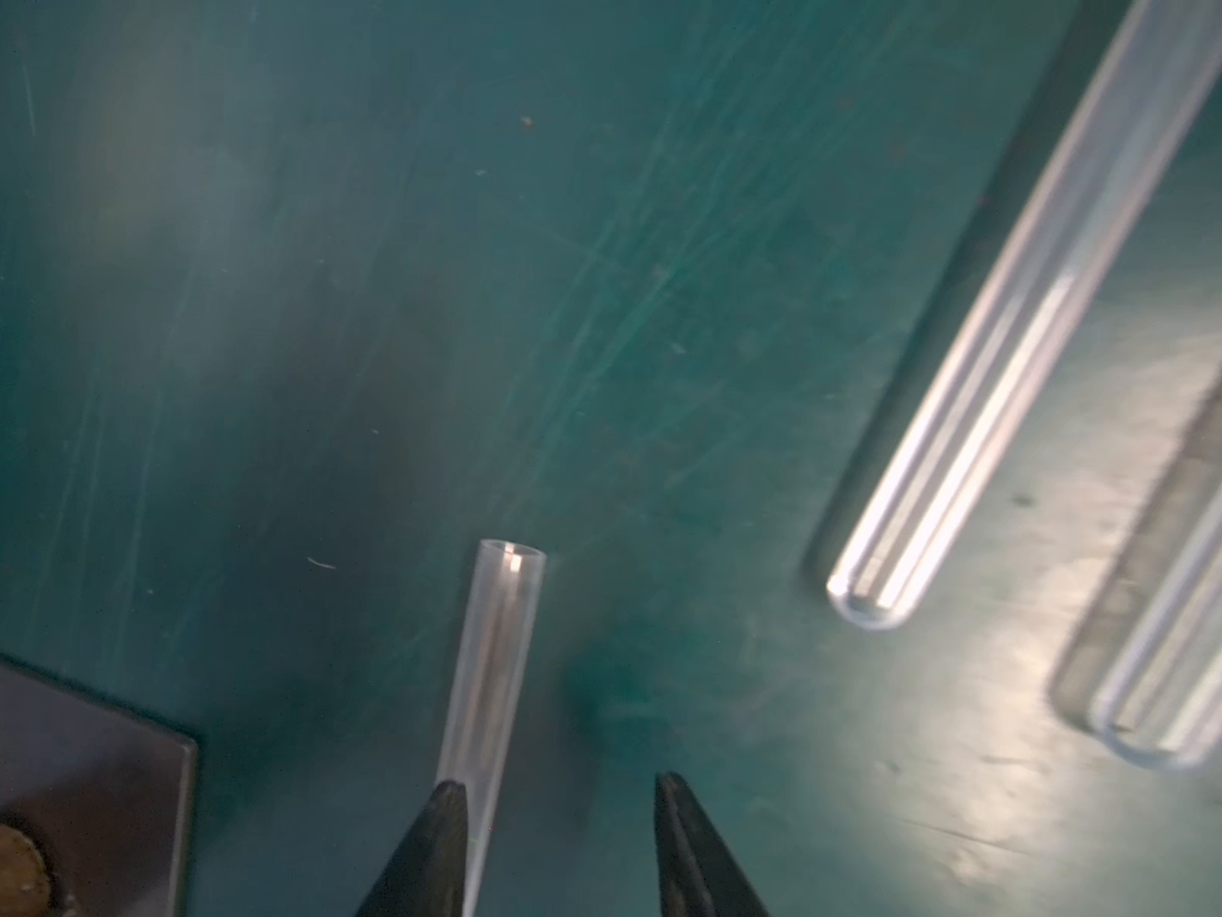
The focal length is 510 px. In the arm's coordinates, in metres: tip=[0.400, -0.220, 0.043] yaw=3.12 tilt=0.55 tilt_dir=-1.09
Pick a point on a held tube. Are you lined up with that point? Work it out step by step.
Held tube: pixel (491, 676)
Where the gripper would land: (589, 728)
Gap right in the image ≈ -0.024 m
Gap up in the image ≈ 0.009 m
Image right, in the arm's axes = (cos(yaw), sin(yaw)) = (cos(3.12), sin(3.12)) = (-1.000, 0.022)
Image up, in the arm's axes = (-sin(yaw), cos(yaw)) = (-0.022, -1.000)
Move = gap right × image right + gap up × image up = -0.024 × (-1.000, 0.022) + 0.009 × (-0.022, -1.000) = (0.024, -0.010) m
New position = tip + move = (0.400, -0.220) + (0.024, -0.010) = (0.424, -0.230) m
Length of the move = √(0.024² + (-0.010)²) = 0.026 m
Lined up (within 0.02 m)? 0.026 ≥ 0.02, so no
